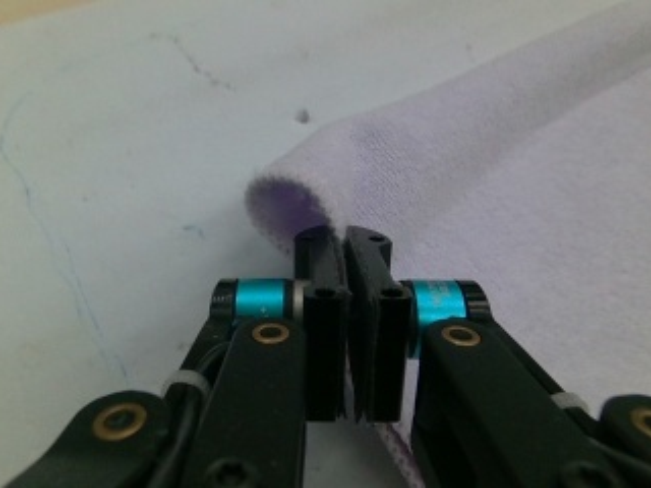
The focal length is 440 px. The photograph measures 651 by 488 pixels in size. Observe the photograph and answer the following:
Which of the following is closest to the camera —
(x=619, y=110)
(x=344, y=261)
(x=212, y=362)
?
(x=212, y=362)

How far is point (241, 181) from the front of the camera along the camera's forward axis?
0.141 metres

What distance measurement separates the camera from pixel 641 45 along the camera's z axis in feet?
0.650

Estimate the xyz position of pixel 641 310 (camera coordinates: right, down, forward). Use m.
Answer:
(0.096, 0.020, 0.140)

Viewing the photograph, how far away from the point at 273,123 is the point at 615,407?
12.8 cm

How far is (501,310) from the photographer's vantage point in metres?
0.133

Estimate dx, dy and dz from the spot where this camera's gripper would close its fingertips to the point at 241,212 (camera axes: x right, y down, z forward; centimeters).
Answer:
(-2.8, -1.7, 2.1)

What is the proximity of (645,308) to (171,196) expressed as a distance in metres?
0.149

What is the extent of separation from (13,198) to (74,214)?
2.0 cm

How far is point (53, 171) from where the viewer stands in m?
0.133

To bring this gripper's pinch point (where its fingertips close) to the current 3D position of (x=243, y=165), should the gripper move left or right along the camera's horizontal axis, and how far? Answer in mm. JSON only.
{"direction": "left", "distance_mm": 29}

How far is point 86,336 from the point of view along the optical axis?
111 millimetres

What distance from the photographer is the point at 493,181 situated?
154mm

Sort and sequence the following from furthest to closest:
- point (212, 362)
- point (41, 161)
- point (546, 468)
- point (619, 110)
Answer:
point (619, 110) > point (41, 161) > point (212, 362) > point (546, 468)

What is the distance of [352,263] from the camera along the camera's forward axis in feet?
0.301

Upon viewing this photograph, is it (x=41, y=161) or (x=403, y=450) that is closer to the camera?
(x=403, y=450)

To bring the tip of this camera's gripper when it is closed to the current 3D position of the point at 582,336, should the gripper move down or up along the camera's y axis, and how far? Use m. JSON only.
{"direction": "down", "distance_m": 0.019}

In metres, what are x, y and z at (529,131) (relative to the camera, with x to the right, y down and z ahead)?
(0.076, -0.042, 0.170)

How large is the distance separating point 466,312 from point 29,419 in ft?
0.334

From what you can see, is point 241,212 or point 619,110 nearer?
point 241,212

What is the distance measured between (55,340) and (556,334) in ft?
0.452

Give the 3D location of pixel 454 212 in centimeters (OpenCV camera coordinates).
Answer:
(3.9, -1.0, 13.9)

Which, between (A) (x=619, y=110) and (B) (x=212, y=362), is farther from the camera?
(A) (x=619, y=110)

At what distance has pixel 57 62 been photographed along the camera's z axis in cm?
15.5

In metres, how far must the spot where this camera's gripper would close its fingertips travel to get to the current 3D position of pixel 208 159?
0.061

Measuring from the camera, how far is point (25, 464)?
9.5 centimetres

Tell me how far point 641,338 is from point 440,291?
9.1 centimetres
